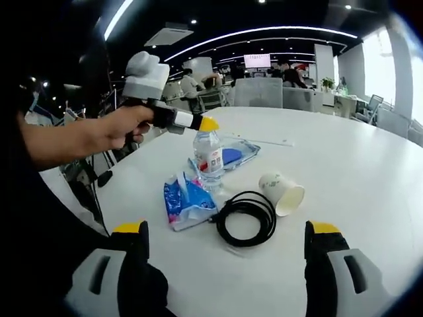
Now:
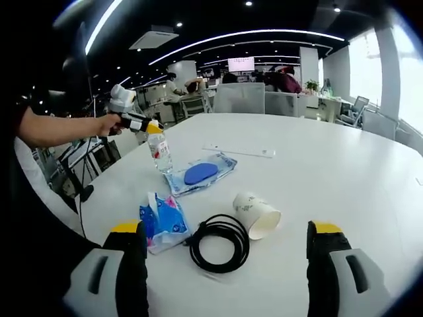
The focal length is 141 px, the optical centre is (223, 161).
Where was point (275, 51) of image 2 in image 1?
[290, 48]
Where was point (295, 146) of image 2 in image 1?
[313, 137]
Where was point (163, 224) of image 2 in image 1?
[192, 199]
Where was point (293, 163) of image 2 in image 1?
[312, 151]
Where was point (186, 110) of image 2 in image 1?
[203, 105]
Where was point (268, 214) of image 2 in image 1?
[293, 190]
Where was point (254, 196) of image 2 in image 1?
[279, 174]
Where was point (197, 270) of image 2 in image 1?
[222, 246]
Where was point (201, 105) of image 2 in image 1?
[218, 101]
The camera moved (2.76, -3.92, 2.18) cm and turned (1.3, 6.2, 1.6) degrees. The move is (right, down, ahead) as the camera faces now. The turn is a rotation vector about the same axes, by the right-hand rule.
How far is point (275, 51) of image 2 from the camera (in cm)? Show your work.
Same point in image 1: (290, 48)
Lens distortion: too large to triangulate
Estimated depth ≈ 419.7 cm
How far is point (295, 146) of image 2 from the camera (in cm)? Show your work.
Same point in image 1: (313, 137)
Lens distortion: too large to triangulate
Estimated depth ≈ 53.4 cm
